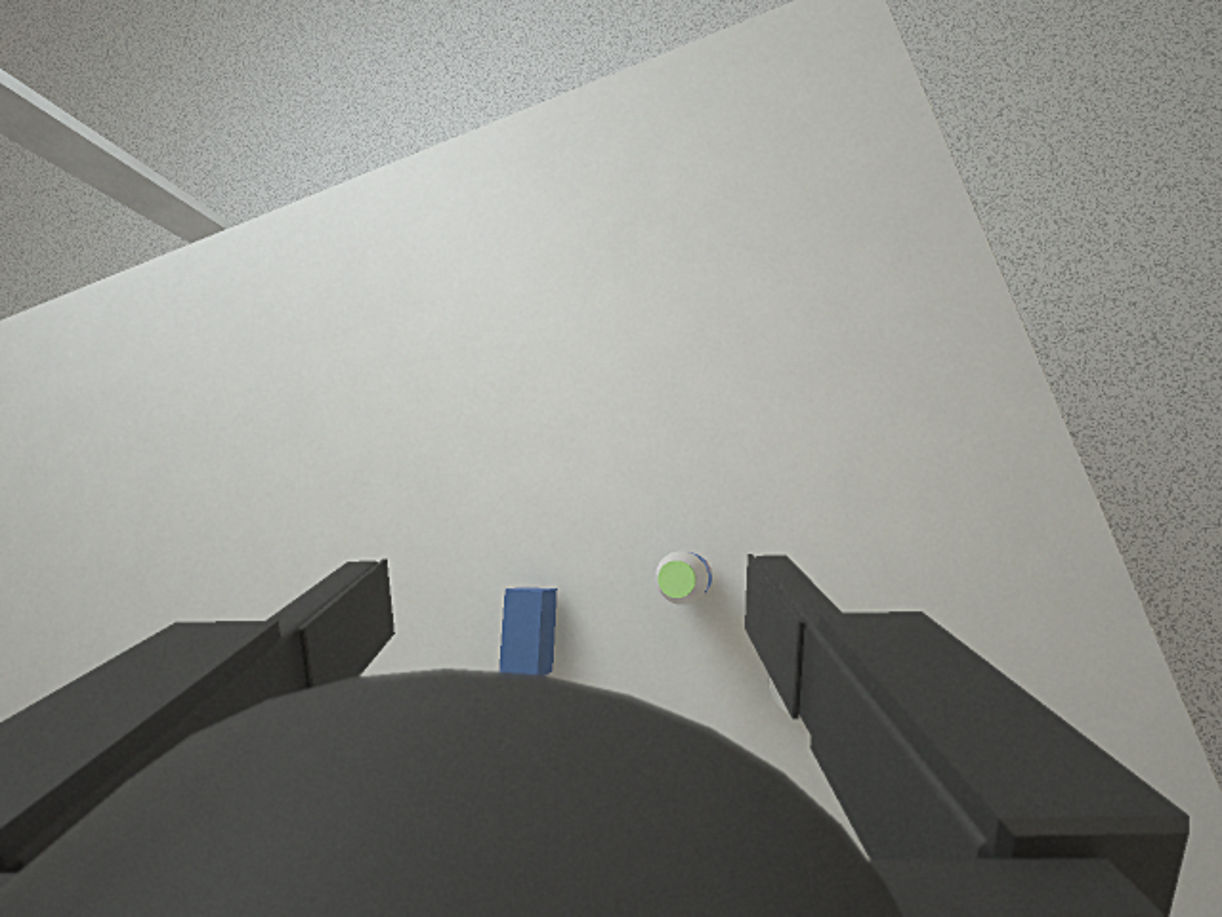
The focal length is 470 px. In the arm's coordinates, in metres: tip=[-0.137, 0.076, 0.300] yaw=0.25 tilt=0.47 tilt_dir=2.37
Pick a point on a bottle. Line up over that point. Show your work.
Bottle: pixel (682, 577)
Going straight down, the gripper lands at: (681, 573)
Gap right in the picture ~ 0.001 m
Gap up in the picture ~ -0.003 m
Picture right, in the arm's axes = (cos(yaw), sin(yaw)) = (cos(0.25), sin(0.25)) = (0.969, 0.247)
Picture up, in the arm's axes = (-sin(yaw), cos(yaw)) = (-0.247, 0.969)
Move = gap right * picture right + gap up * picture up = 0.001 * (0.969, 0.247) + (-0.003) * (-0.247, 0.969) = (0.002, -0.003) m
New position = tip + move = (-0.137, 0.076) + (0.002, -0.003) = (-0.135, 0.073) m
Distance to move = sqrt(0.002**2 + (-0.003)**2) = 0.004 m
Lined up already (within 0.02 m)? 0.004 < 0.02, so yes
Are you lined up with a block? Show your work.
Block: pixel (527, 631)
Going straight down, the gripper lands at: (681, 573)
Gap right in the picture ~ -0.169 m
Gap up in the picture ~ -0.058 m
Picture right, in the arm's axes = (cos(yaw), sin(yaw)) = (cos(0.25), sin(0.25)) = (0.969, 0.247)
Picture up, in the arm's axes = (-sin(yaw), cos(yaw)) = (-0.247, 0.969)
Move = gap right * picture right + gap up * picture up = -0.169 * (0.969, 0.247) + (-0.058) * (-0.247, 0.969) = (-0.149, -0.098) m
New position = tip + move = (-0.137, 0.076) + (-0.149, -0.098) = (-0.286, -0.022) m
Distance to move = sqrt((-0.149)**2 + (-0.098)**2) = 0.178 m
Lined up (within 0.02 m)? 0.178 >= 0.02, so no
